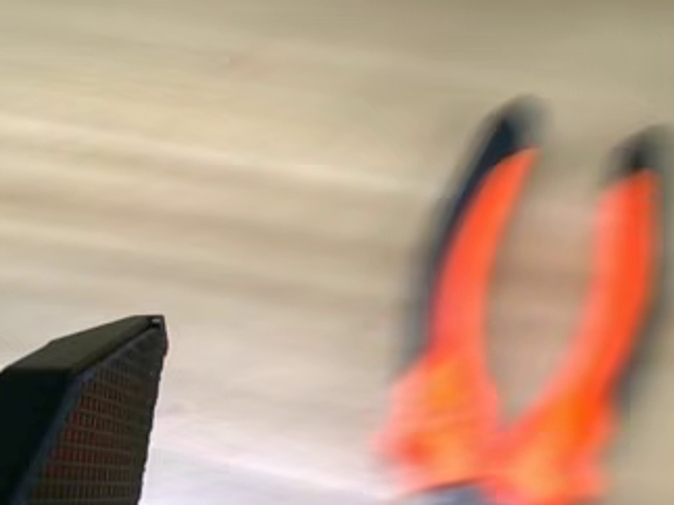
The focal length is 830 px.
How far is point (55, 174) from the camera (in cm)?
22.9
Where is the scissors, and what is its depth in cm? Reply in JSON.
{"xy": [485, 478], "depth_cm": 18.3}
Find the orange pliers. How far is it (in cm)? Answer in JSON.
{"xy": [537, 462], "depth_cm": 18.4}
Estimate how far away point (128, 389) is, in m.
0.090
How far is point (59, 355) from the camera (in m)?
0.083
